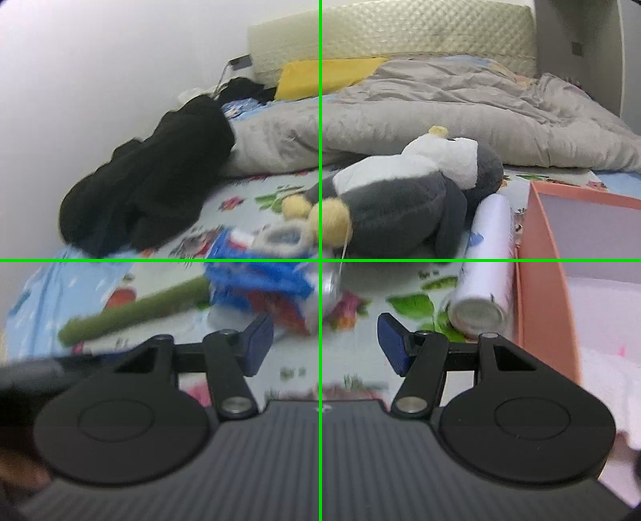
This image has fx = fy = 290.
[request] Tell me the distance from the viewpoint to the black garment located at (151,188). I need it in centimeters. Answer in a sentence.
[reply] The range from the camera to the black garment located at (151,188) is 49.3 cm.
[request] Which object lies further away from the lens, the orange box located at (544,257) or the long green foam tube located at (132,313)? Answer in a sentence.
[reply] Out of the orange box located at (544,257) and the long green foam tube located at (132,313), the one further from the camera is the long green foam tube.
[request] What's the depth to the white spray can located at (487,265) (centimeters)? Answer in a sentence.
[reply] Looking through the camera, the white spray can located at (487,265) is about 25.8 cm away.
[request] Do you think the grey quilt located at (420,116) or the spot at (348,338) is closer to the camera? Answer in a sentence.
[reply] The grey quilt located at (420,116) and the spot at (348,338) differ in depth, and the closer of them is the spot at (348,338).
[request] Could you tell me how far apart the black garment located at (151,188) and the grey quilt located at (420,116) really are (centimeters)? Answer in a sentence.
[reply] The Euclidean distance from the black garment located at (151,188) to the grey quilt located at (420,116) measures 54.2 cm.
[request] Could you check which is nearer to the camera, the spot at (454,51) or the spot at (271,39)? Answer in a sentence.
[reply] Between the spot at (454,51) and the spot at (271,39), the one closer to the camera is the spot at (454,51).
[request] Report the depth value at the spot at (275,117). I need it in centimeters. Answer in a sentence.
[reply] The camera sees the spot at (275,117) at a depth of 70.1 cm.
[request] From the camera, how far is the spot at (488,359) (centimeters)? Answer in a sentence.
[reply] The depth of the spot at (488,359) is 7.0 cm.
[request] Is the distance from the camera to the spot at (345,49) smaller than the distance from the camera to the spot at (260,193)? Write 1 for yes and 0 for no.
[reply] 0
